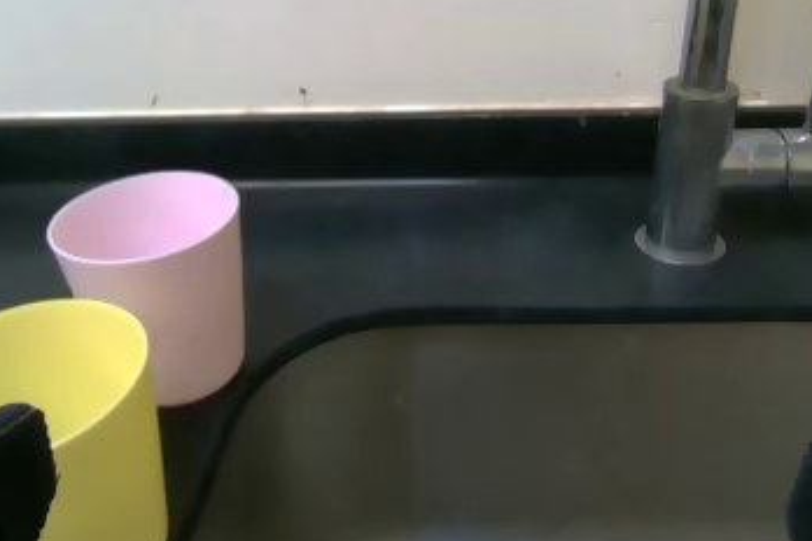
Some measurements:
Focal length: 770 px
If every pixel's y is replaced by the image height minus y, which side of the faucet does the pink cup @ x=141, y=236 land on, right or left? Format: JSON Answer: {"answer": "left"}
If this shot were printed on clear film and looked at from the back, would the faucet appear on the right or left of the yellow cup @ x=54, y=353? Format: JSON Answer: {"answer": "left"}
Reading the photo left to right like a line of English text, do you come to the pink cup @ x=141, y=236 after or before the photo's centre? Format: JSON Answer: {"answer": "before"}
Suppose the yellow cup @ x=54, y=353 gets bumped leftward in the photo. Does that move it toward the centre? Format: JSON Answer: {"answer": "no"}
